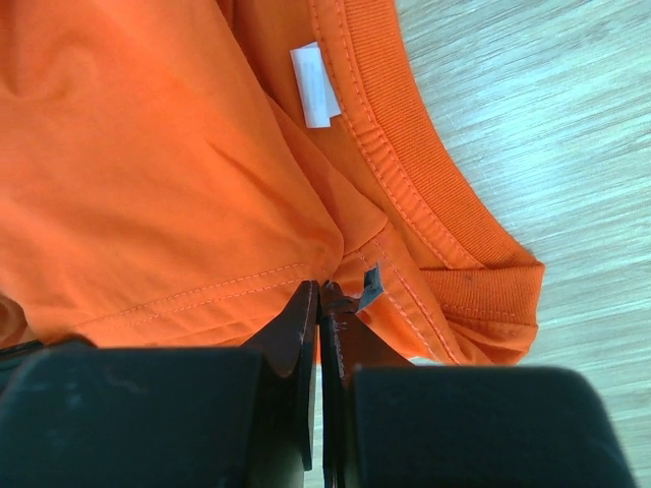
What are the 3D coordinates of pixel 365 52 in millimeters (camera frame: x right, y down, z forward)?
(13, -65, 135)

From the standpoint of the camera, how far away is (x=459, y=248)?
0.161 m

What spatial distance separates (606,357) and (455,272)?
8.3cm

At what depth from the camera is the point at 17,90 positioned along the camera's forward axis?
0.478ft

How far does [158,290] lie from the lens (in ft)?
0.559

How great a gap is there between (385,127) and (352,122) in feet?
0.039

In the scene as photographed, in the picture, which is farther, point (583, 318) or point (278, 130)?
point (583, 318)

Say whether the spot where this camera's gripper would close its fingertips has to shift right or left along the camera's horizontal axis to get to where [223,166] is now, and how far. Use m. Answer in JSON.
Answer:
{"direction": "left", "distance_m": 0.035}

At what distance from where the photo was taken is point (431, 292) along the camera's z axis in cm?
15.5

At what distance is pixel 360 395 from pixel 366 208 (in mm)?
120

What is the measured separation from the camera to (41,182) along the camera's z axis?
0.522ft

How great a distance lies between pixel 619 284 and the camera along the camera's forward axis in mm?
160

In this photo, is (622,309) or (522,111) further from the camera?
(622,309)

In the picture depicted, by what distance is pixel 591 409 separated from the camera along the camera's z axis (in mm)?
32

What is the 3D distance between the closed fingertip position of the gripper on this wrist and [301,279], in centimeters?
1.0

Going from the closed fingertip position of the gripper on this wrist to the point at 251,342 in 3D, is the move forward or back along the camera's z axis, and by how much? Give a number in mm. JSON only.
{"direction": "back", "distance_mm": 62}

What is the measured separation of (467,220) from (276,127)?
8.1 cm

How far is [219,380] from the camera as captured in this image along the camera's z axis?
0.033 meters

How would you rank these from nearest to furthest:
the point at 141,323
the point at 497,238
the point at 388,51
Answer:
the point at 388,51
the point at 497,238
the point at 141,323

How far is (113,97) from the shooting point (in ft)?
0.468

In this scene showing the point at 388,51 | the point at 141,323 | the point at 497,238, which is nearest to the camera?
the point at 388,51

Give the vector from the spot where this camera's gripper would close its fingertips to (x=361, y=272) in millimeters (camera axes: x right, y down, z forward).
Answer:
(16, -7, 4)

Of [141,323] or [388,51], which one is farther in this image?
[141,323]

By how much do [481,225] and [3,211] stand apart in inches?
7.72

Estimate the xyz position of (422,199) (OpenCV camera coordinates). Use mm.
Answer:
(36, -17, 152)

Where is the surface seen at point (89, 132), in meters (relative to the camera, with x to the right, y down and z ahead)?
(-0.091, -0.042, 0.150)
